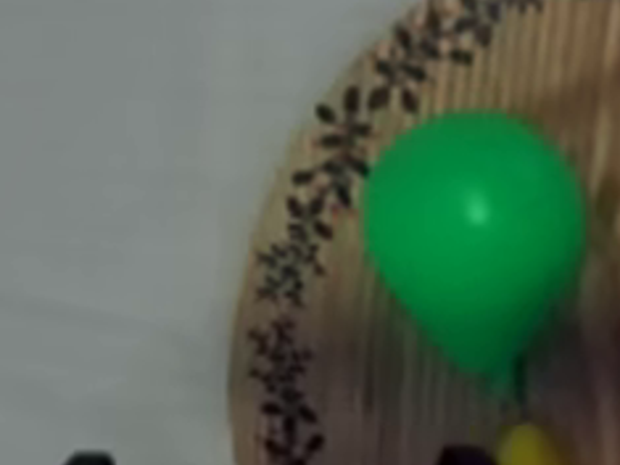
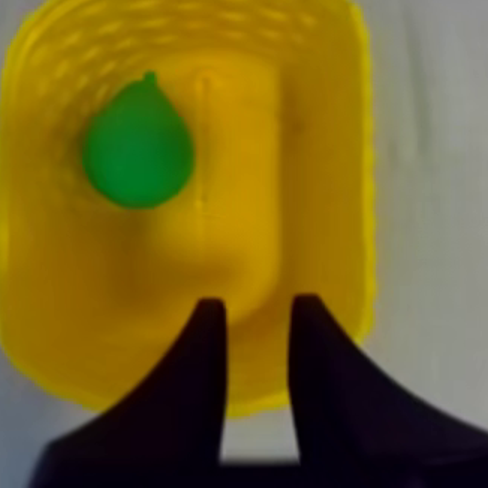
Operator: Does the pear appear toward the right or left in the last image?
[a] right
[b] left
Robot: b
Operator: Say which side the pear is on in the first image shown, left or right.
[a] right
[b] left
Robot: a
